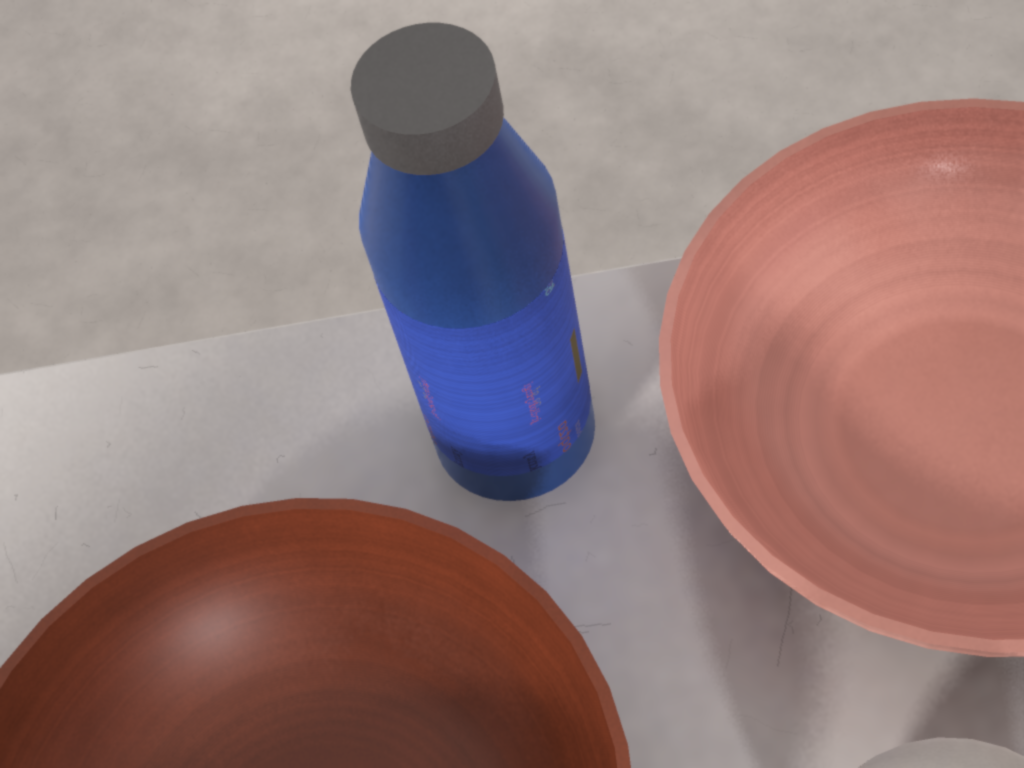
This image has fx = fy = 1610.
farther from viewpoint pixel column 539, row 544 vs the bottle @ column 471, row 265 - pixel column 539, row 544
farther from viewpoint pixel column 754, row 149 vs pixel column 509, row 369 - pixel column 754, row 149
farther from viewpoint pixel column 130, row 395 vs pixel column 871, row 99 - pixel column 871, row 99
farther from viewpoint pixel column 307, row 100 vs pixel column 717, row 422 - pixel column 307, row 100
